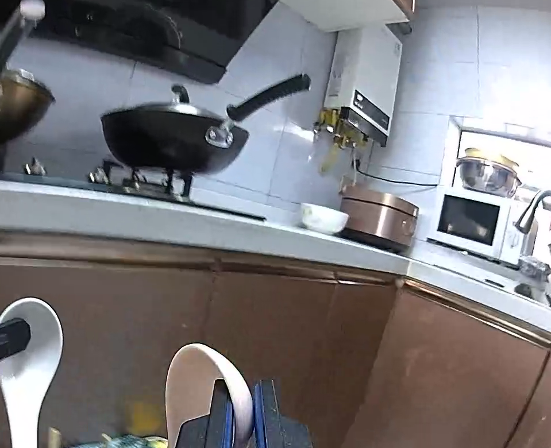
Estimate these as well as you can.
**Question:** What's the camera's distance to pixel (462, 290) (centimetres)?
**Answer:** Estimated at 78.2 centimetres.

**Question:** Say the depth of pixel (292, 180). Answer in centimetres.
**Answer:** The depth is 136.8 centimetres.

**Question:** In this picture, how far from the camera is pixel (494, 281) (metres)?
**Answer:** It's roughly 1.151 metres from the lens.

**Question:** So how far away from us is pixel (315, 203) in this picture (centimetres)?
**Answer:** It's roughly 146.8 centimetres from the lens.

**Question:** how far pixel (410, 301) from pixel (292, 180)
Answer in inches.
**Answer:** Approximately 26.6 inches.

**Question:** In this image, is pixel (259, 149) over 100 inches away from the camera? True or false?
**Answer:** false

